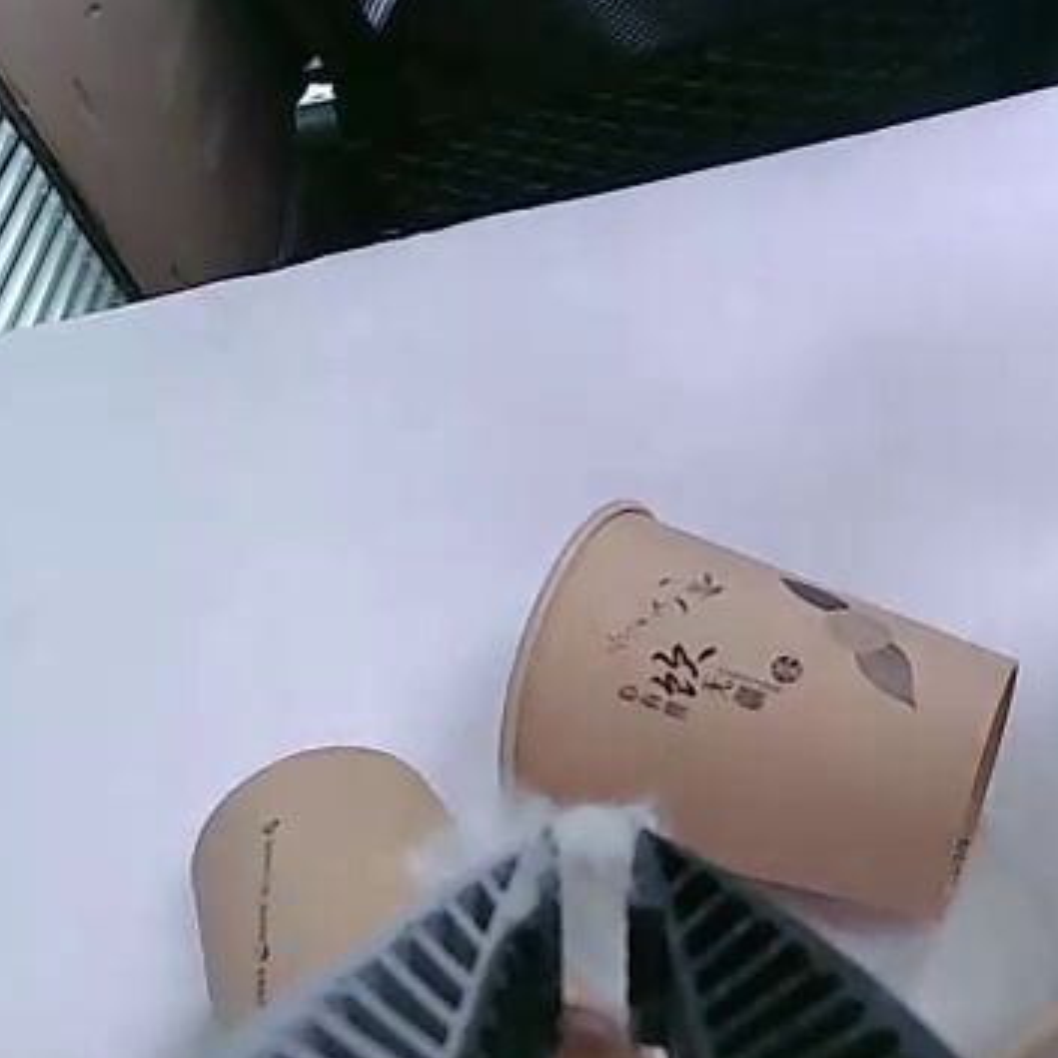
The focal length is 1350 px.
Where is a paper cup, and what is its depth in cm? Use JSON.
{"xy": [810, 735], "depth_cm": 24.3}
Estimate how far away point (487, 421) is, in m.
0.412
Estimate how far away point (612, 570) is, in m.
0.258
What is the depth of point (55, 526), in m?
0.426
